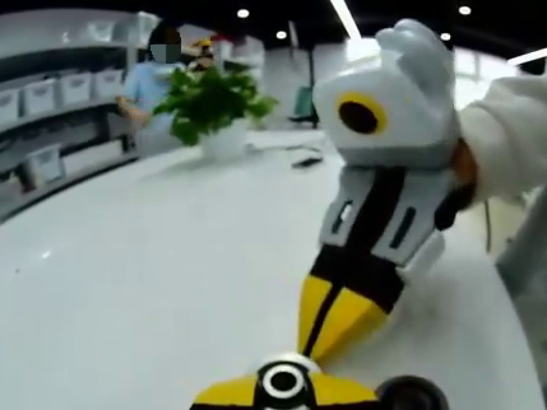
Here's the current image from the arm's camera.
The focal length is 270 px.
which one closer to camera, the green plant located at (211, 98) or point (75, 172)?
green plant located at (211, 98)
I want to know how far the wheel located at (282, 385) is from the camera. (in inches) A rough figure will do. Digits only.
4
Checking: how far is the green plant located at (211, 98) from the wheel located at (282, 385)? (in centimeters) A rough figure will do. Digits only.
74
